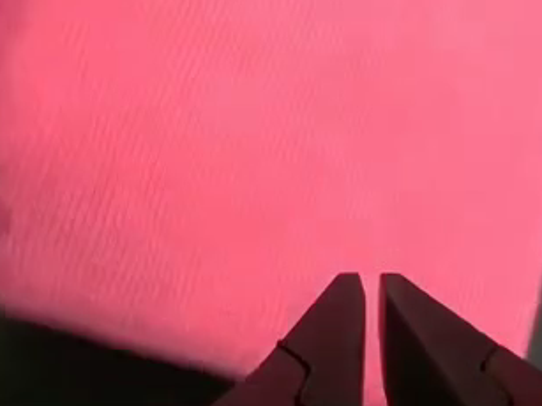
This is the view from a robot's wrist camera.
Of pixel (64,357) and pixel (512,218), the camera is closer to pixel (64,357).
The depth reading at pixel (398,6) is 15.3 cm.
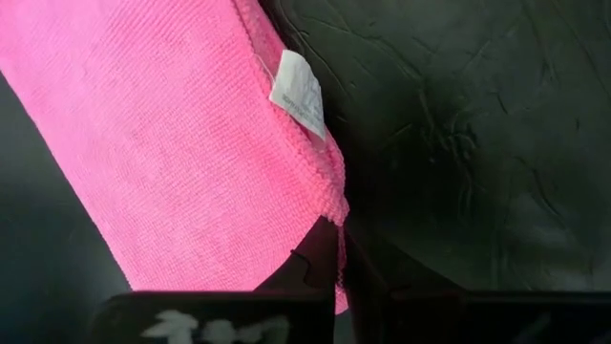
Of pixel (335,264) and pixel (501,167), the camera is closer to pixel (335,264).
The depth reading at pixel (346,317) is 13.1 cm.
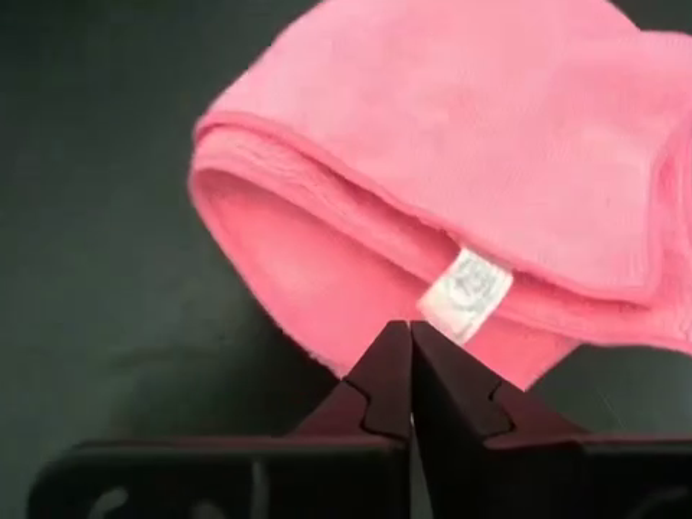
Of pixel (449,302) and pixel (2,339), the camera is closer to pixel (449,302).
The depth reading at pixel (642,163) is 14.5 cm.
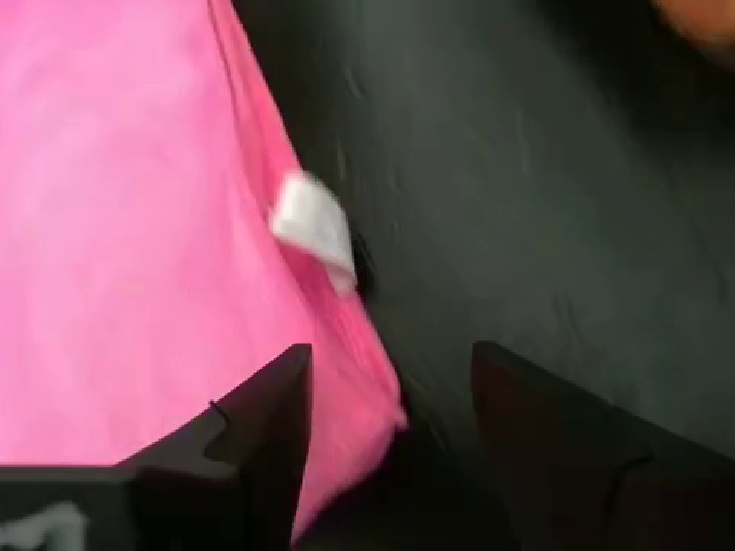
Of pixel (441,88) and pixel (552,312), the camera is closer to pixel (552,312).
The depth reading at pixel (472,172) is 14.6 cm.
